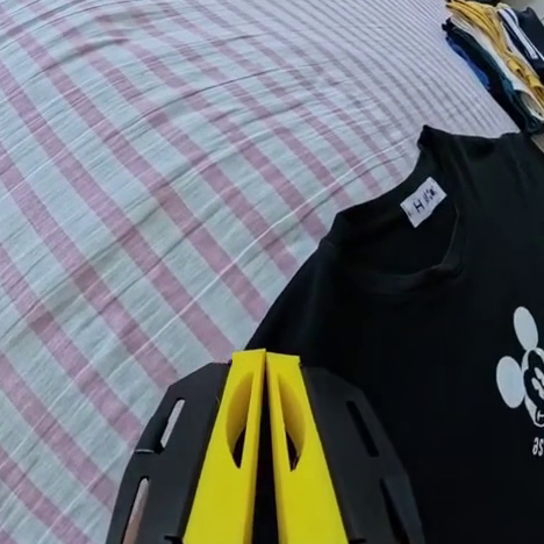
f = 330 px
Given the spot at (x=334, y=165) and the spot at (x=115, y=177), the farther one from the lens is the spot at (x=334, y=165).
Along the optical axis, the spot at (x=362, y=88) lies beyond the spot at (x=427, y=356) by 9.4 cm.
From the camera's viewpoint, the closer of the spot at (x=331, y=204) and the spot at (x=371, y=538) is the spot at (x=371, y=538).
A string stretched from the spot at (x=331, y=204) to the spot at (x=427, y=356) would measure 12.1 cm.
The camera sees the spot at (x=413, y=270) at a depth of 22.5 cm.
